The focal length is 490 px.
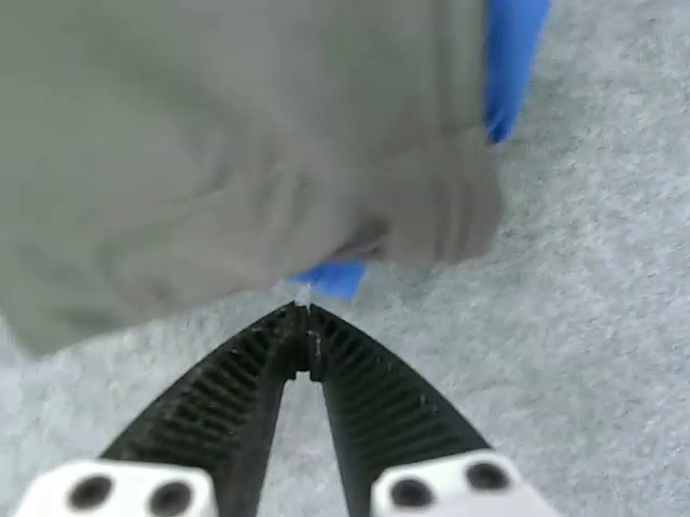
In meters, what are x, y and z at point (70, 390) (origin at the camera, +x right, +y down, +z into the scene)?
(-0.143, 0.073, 0.261)

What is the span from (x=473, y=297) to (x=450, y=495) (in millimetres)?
208

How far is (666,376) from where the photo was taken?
29.4 centimetres

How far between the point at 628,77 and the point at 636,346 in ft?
0.496

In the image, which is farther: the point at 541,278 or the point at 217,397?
the point at 541,278

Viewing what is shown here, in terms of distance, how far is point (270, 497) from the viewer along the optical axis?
0.949 ft

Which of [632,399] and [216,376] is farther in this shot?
[632,399]

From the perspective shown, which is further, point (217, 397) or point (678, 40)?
point (678, 40)

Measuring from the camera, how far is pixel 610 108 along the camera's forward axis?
9.89 inches

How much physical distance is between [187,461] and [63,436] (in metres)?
0.233

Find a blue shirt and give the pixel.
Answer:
(512, 55)

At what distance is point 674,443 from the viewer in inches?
12.07

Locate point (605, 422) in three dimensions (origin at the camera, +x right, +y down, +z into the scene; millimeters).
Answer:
(161, 103, 298)

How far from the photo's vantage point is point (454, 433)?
0.089 metres

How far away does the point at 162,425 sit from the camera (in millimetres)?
88

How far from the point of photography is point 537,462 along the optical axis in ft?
0.985

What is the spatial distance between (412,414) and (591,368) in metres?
0.237

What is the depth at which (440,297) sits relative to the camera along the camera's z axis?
269 mm

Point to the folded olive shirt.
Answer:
(238, 141)
